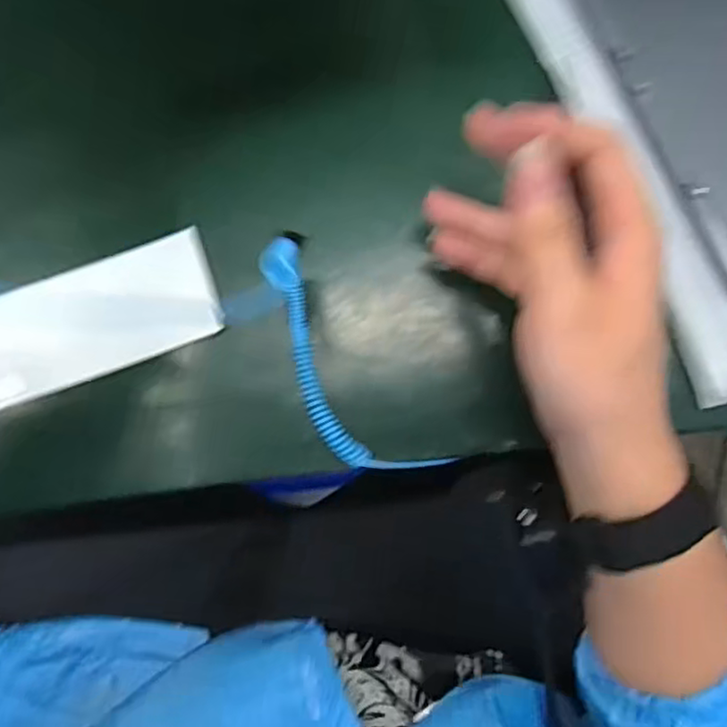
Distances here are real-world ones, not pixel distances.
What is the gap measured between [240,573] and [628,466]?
0.324m

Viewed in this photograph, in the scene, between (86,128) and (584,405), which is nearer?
(584,405)

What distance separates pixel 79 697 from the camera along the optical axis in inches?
15.58

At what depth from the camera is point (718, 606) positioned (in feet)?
0.892

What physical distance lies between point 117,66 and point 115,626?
0.346 metres

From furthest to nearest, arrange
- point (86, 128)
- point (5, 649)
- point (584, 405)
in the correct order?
point (5, 649)
point (86, 128)
point (584, 405)

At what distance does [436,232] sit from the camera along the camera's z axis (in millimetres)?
299

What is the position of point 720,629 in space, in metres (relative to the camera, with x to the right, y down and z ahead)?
(0.149, 0.111, 0.272)

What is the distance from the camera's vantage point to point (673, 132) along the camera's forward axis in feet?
1.071

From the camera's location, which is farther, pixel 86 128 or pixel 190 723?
pixel 86 128

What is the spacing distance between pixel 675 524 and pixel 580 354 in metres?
0.083

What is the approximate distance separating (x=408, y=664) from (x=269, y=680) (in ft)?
0.320

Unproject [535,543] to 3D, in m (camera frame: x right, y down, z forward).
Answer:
(0.073, 0.076, 0.275)

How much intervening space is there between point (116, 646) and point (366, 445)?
0.765 ft

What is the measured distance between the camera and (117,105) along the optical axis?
363mm

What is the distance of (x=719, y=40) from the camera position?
332 mm

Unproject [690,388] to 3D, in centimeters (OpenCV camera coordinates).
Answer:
(16.5, 1.3, 32.8)

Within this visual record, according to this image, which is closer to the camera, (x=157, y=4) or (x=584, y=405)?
(x=584, y=405)

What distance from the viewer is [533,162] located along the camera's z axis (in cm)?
22.8

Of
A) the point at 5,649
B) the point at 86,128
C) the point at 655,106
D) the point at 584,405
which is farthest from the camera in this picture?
the point at 5,649

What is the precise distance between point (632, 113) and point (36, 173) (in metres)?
0.319

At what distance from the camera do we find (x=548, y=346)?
0.784 feet

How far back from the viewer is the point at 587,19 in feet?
1.101
